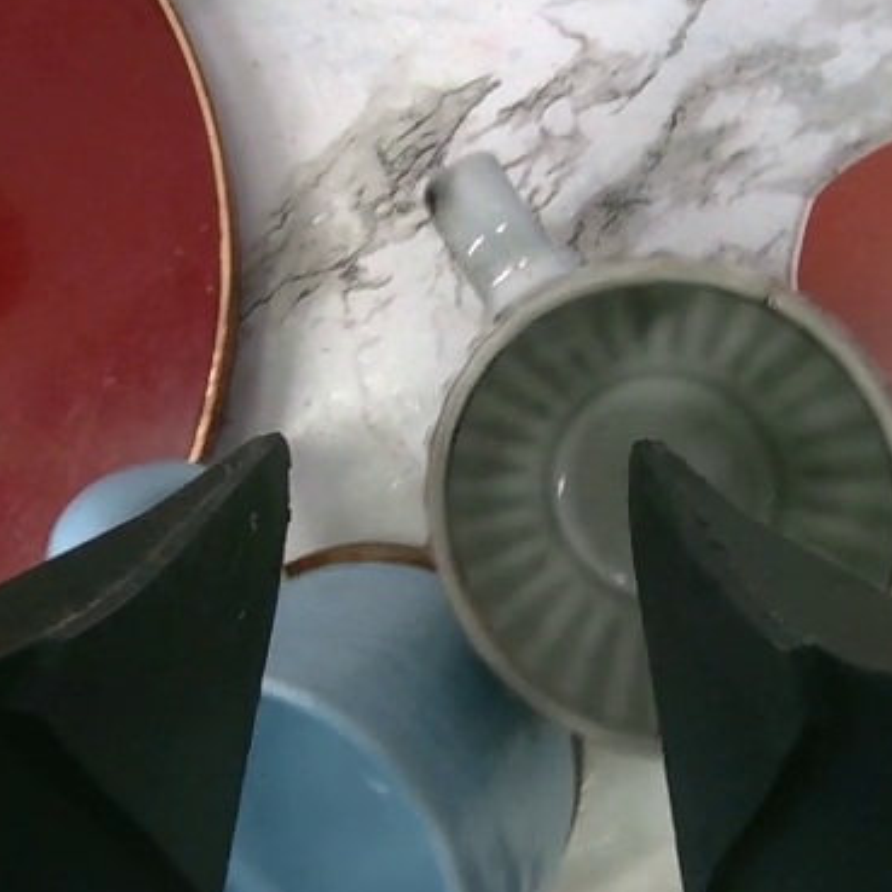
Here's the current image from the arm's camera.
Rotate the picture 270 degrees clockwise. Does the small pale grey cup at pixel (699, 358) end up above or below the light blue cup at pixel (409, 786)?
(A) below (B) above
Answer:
B
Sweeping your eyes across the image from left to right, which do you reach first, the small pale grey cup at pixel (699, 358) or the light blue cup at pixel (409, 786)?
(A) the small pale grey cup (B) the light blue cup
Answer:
B
